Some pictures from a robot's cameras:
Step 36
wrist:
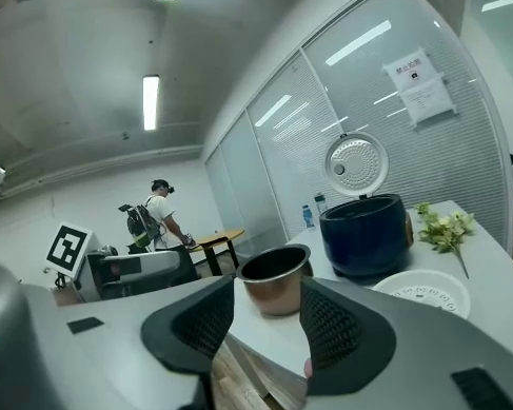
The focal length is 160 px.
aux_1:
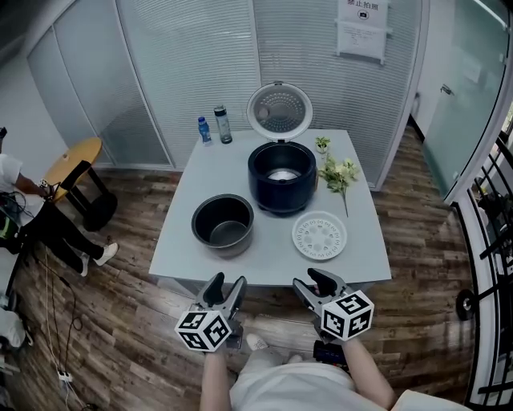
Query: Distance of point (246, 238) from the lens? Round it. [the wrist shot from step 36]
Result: about 3.0 meters
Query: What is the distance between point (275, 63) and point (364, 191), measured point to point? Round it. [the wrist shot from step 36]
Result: about 1.8 meters
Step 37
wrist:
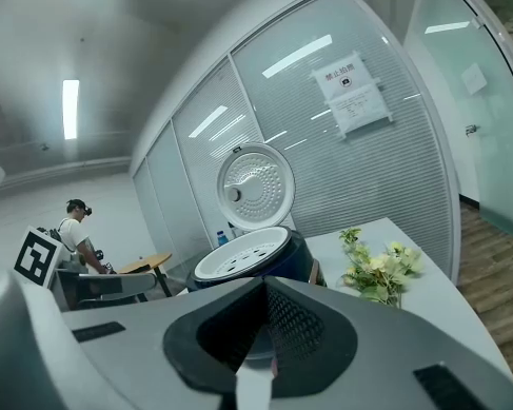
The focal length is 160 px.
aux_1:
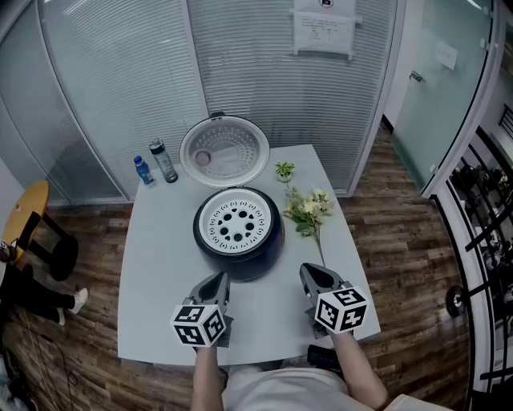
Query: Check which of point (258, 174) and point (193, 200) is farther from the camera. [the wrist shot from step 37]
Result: point (193, 200)
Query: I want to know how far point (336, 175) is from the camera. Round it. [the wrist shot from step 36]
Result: about 0.6 meters
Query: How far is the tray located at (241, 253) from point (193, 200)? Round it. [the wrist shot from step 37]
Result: about 1.6 meters
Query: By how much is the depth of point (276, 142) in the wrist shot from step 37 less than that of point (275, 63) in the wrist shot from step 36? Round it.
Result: 0.3 meters
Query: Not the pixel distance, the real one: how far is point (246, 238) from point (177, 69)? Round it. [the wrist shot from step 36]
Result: about 3.3 meters
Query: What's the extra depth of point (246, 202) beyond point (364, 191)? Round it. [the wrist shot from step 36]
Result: about 2.1 meters
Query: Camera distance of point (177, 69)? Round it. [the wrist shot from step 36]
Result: about 2.0 meters
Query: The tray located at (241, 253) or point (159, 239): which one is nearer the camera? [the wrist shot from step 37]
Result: the tray located at (241, 253)
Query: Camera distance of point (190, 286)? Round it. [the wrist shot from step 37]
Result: about 0.3 meters
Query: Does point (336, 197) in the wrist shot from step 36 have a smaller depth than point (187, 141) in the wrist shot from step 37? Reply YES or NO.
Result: YES
